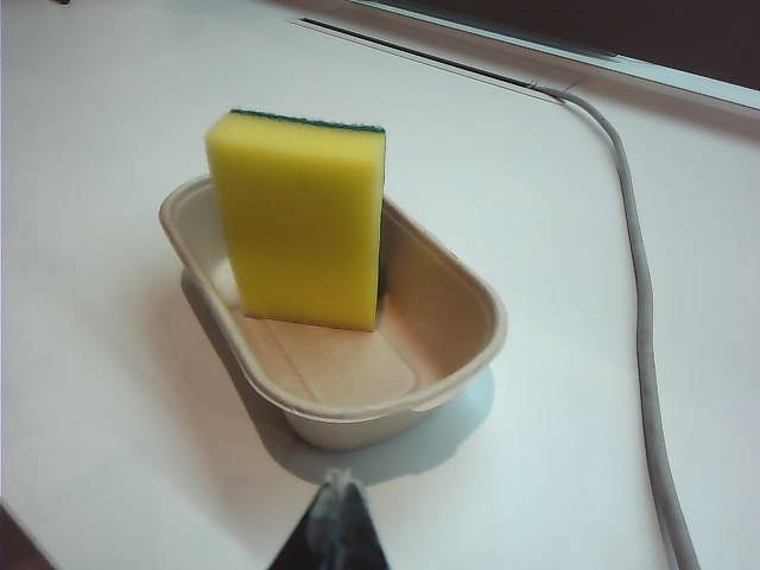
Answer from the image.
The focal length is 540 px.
<question>How far back from the lens is the paper lunch box near (457, 344), in cm?</question>
<answer>25.6 cm</answer>
<question>gap between jaw tips and the cleaning sponge near (303, 219), in cm?</question>
<answer>15.1 cm</answer>
<question>Is the gripper's aim off the paper lunch box near (457, 344) by no more than 4 cm?</question>
<answer>no</answer>
